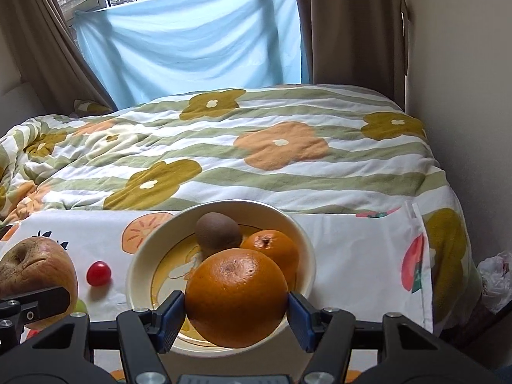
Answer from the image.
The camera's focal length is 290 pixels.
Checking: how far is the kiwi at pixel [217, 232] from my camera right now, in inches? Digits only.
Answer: 12.5
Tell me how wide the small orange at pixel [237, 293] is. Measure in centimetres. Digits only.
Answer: 4.9
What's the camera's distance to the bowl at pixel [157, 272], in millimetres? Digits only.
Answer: 329
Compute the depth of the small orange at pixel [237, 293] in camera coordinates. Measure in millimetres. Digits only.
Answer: 122
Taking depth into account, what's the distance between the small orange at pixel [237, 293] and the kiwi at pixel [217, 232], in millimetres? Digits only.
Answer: 197
